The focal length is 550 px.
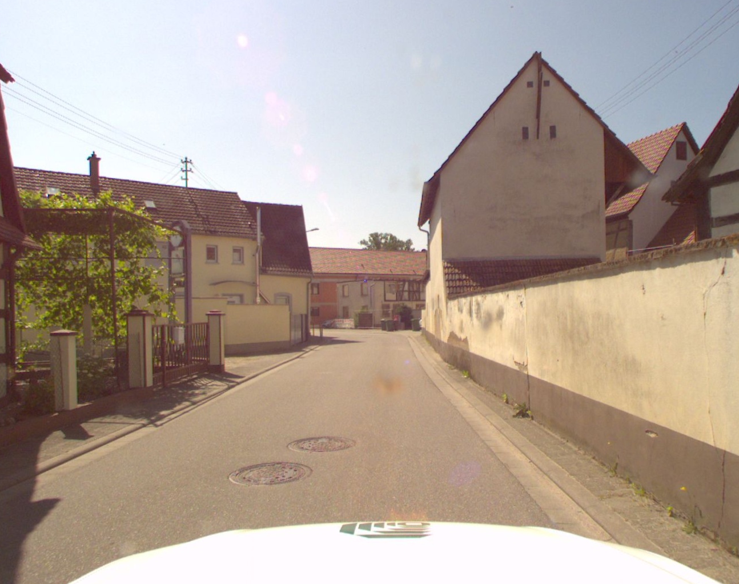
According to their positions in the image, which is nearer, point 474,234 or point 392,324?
point 474,234

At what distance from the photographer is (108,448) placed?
7.12m

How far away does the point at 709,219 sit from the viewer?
9302mm

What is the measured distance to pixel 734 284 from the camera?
323 cm

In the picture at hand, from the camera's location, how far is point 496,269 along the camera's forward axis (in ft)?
54.9

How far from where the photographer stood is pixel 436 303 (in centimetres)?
2127

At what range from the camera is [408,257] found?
261ft

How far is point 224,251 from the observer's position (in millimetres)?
30336

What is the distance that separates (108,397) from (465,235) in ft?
37.1

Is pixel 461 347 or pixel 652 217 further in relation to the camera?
pixel 652 217

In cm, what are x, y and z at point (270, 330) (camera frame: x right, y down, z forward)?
(-446, 177, 2538)

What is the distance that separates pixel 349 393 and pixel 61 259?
9.05 meters

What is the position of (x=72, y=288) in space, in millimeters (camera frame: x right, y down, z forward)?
(-7816, -69, 14742)

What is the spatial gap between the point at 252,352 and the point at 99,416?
15.4 metres

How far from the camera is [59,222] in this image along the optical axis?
12.7m

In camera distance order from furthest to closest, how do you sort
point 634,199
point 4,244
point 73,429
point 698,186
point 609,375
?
point 634,199 > point 698,186 > point 4,244 > point 73,429 > point 609,375

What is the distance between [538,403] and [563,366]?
1.22 m

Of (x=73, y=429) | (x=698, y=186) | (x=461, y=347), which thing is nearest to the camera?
(x=73, y=429)

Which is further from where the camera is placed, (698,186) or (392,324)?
(392,324)

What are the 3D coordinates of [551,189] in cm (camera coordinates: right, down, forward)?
(568, -312, 1722)

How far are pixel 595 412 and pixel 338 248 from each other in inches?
2818

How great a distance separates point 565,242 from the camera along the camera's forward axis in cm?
1713

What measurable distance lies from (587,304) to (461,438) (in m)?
2.35
